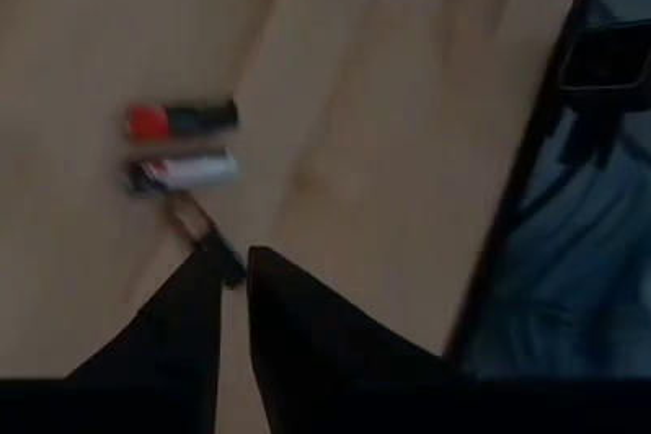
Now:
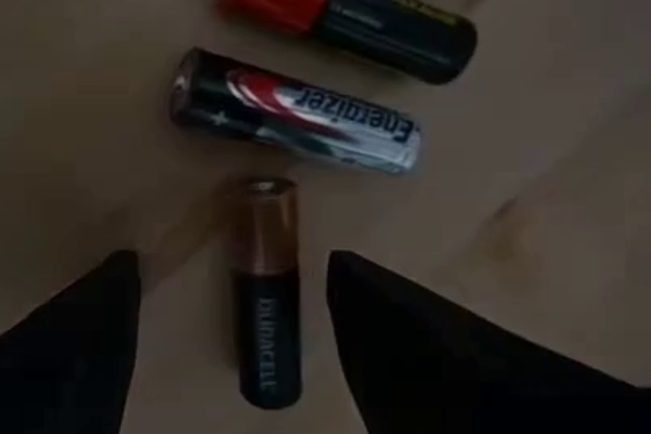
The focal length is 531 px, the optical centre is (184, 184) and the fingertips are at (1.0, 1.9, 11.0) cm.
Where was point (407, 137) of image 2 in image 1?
[227, 156]
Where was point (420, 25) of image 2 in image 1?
[211, 114]
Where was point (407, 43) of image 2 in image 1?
[208, 124]
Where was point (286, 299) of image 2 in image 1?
[214, 243]
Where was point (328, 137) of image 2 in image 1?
[194, 173]
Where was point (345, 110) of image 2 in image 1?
[195, 158]
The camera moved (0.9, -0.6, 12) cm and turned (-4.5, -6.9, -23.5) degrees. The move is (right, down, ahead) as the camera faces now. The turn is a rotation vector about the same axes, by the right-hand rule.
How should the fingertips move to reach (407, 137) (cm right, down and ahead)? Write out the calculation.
In image 1: (227, 156)
Lens distortion: small
Without the rotation = (227, 156) rotated by (4.5, 6.9, 23.5) degrees = (307, 147)
Parallax in x = 307 - 407 = -100 px
Pixels from centre = 307 - 184 = 123 px
Depth = (focal length * move right - pixels from centre * move ahead) / parallax = (531 * 0.9 - 123 * 12) / (-100) = (477.9 - 1476) / (-100) = -998.1 / (-100) = 10.0 cm
Right of the camera = (x - centre x) * depth / focal length = (407 - 184) * 10.0 / 531 = 4.2 cm
Down from the camera = (y - centre y) * depth / focal length = (137 - 184) * 10.0 / 531 = -0.9 cm
Offset = (right, down, depth) - fingertips = (4.2, -0.9, 10.0) - (1.0, 1.9, 11.0) = (3.2, -2.8, -1.0) cm
Is that point where the fingertips would close? no
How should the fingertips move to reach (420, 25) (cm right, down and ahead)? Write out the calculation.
In image 1: (211, 114)
Lens distortion: small
Without the rotation = (211, 114) rotated by (4.5, 6.9, 23.5) degrees = (310, 101)
Parallax in x = 310 - 420 = -110 px
Pixels from centre = 310 - 184 = 126 px
Depth = (focal length * move right - pixels from centre * move ahead) / parallax = (531 * 0.9 - 126 * 12) / (-110) = (477.9 - 1512) / (-110) = -1034.1 / (-110) = 9.4 cm
Right of the camera = (x - centre x) * depth / focal length = (420 - 184) * 9.4 / 531 = 4.2 cm
Down from the camera = (y - centre y) * depth / focal length = (25 - 184) * 9.4 / 531 = -2.8 cm
Offset = (right, down, depth) - fingertips = (4.2, -2.8, 9.4) - (1.0, 1.9, 11.0) = (3.2, -4.7, -1.6) cm
Is that point where the fingertips would close? no
